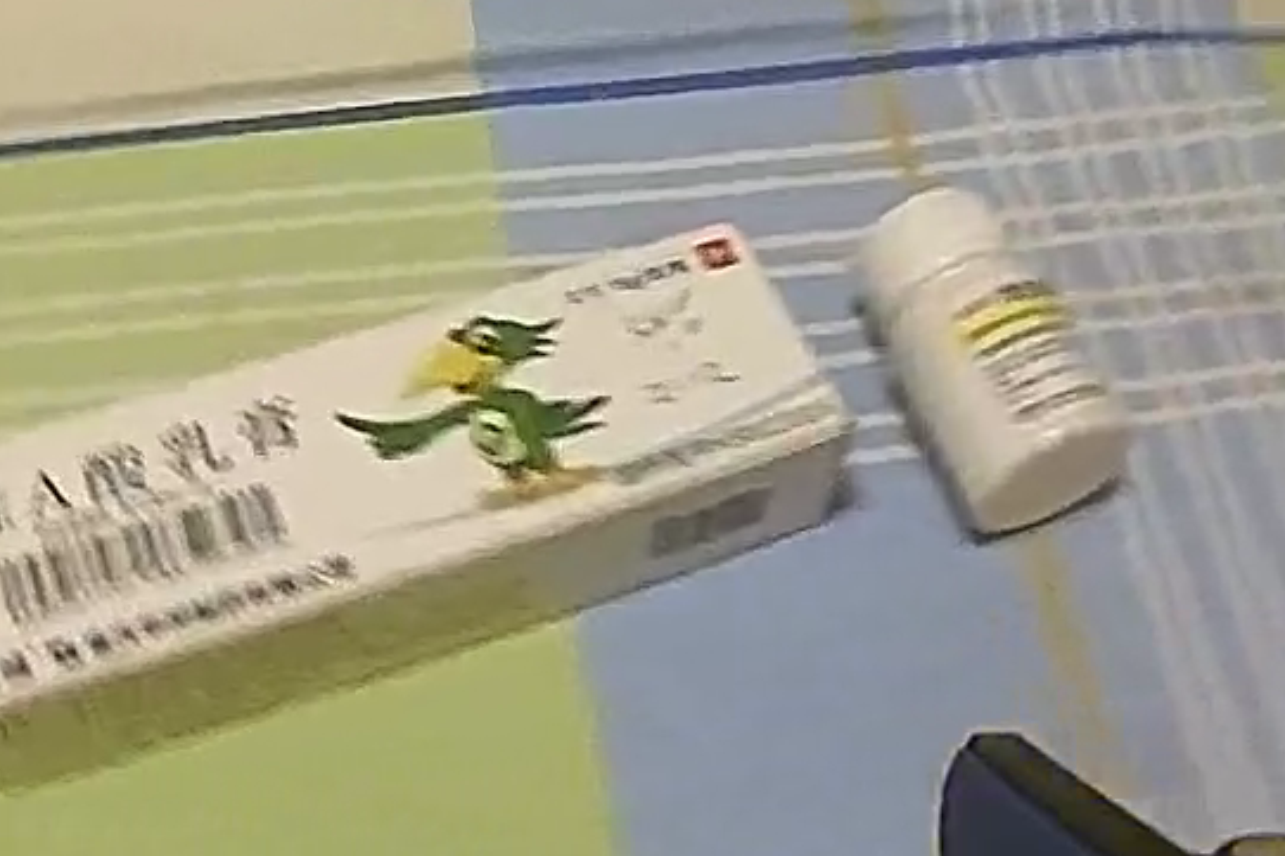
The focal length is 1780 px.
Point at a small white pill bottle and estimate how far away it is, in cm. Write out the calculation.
Pixel: (987, 361)
Edges: (906, 197), (1065, 515)
Size in the image = √((1065 - 906)² + (515 - 197)²) = 356 px
Actual size ≈ 5.3 cm
Depth = focal length × actual size / size in the image = 1780 × 5.3 / 356 = 26.5 cm
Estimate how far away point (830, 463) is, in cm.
24.3
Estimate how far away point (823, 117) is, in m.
0.299
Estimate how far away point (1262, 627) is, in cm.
24.7
